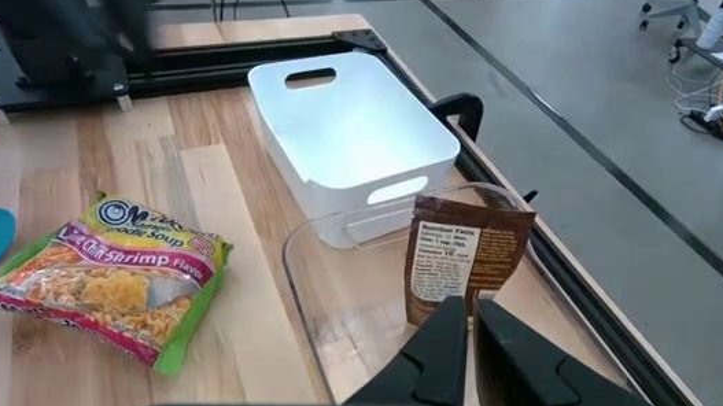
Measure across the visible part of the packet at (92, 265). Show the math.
Actual size ≈ 13.8 cm
Opposite edges: (32, 242), (204, 309)
Size in pixels = √((204 - 32)² + (309 - 242)²) = 185 px
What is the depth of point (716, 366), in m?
1.441
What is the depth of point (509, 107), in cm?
235.7
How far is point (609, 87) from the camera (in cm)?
269.0
